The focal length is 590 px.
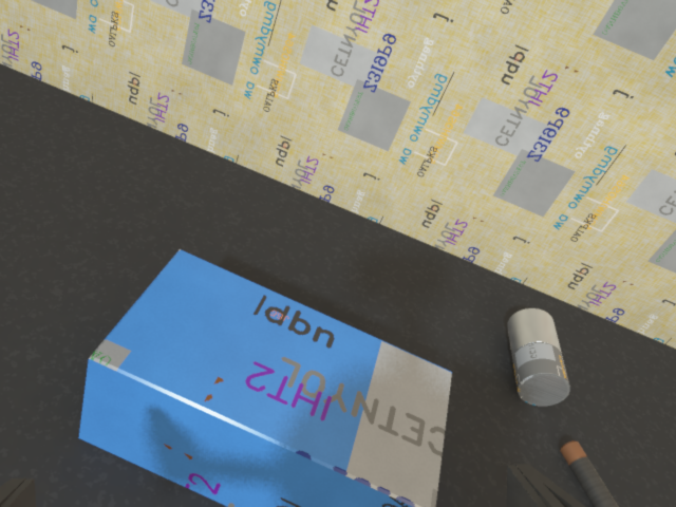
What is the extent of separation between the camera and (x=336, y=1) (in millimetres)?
654

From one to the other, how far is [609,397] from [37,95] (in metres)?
0.401

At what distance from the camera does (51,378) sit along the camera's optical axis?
236mm

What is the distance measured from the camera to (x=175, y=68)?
73.7 cm

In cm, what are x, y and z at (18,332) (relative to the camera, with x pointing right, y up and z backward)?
(-13.5, -3.3, -24.6)

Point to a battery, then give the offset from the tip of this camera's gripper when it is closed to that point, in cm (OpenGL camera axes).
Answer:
(537, 358), offset (11.8, -0.4, -18.7)

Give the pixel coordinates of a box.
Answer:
[263,398]

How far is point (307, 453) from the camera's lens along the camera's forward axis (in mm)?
193

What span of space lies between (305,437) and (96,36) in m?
0.698

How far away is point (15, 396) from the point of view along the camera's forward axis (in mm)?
225

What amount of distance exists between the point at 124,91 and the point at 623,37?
0.596 m

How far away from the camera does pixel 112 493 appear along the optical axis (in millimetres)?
211

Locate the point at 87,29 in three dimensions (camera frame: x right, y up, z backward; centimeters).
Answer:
(-31.5, 28.2, -73.2)

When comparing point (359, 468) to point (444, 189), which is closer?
point (359, 468)

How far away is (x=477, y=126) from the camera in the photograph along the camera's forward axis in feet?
2.302

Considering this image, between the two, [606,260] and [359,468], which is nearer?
[359,468]

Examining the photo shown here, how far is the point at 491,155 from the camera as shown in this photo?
719 millimetres

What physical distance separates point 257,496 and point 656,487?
0.216 m
